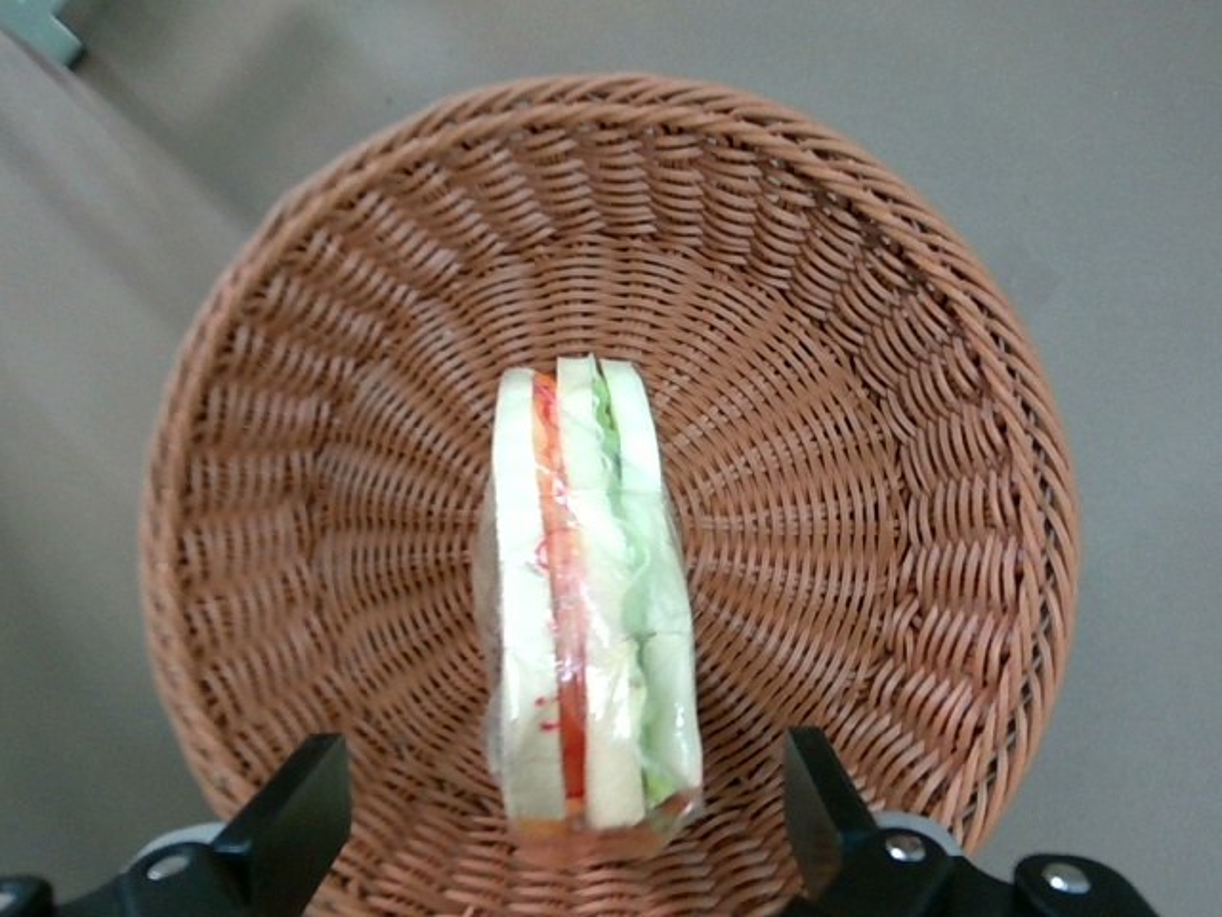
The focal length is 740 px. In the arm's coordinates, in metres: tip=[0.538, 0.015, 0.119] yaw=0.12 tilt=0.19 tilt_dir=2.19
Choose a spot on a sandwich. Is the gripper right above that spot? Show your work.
Sandwich: pixel (583, 612)
Going straight down, the gripper lands at: (567, 695)
Gap right in the image ≈ 0.002 m
Gap up in the image ≈ 0.017 m
Image right, in the arm's axes = (cos(yaw), sin(yaw)) = (cos(0.12), sin(0.12)) = (0.993, 0.120)
Image up, in the arm's axes = (-sin(yaw), cos(yaw)) = (-0.120, 0.993)
Move = gap right × image right + gap up × image up = 0.002 × (0.993, 0.120) + 0.017 × (-0.120, 0.993) = (0.000, 0.017) m
New position = tip + move = (0.538, 0.015) + (0.000, 0.017) = (0.538, 0.032) m
Length of the move = √(0.000² + 0.017²) = 0.017 m
Lined up (within 0.02 m)? 0.017 < 0.02, so yes
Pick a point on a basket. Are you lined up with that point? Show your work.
Basket: pixel (898, 383)
Going straight down, the gripper lands at: (567, 695)
Gap right in the image ≈ 0.101 m
Gap up in the image ≈ 0.080 m
Image right, in the arm's axes = (cos(yaw), sin(yaw)) = (cos(0.12), sin(0.12)) = (0.993, 0.120)
Image up, in the arm's axes = (-sin(yaw), cos(yaw)) = (-0.120, 0.993)
Move = gap right × image right + gap up × image up = 0.101 × (0.993, 0.120) + 0.080 × (-0.120, 0.993) = (0.091, 0.092) m
New position = tip + move = (0.538, 0.015) + (0.091, 0.092) = (0.629, 0.107) m
Length of the move = √(0.091² + 0.092²) = 0.129 m
Lined up (within 0.02 m)? 0.129 ≥ 0.02, so no
